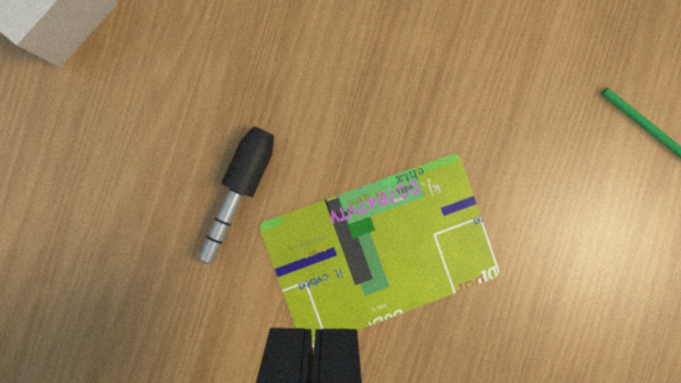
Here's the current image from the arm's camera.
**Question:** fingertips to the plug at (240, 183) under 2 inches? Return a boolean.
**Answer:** false

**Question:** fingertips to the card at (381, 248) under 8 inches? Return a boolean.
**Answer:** true

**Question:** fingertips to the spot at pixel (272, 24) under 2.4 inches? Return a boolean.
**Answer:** false

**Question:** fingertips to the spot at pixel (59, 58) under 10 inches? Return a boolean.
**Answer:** true

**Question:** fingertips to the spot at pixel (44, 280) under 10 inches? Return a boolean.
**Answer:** true

